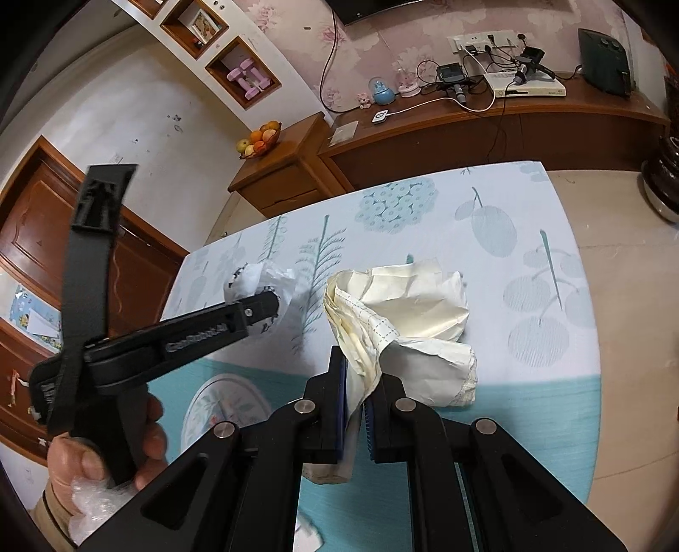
From where this photo was taken, how far away is the round printed plate at column 225, row 404 in centimetres?

23.5 cm.

Guess how far the crumpled cream paper at column 407, row 305 is from the lens. (in centimetres)

12.4 cm.

Would you say the surface at column 457, row 399 or the surface at column 181, row 107 is farther from the camera?

The surface at column 181, row 107.

Give me the range from the camera to the surface at column 241, row 101. (in centimetres)

111.1 cm.

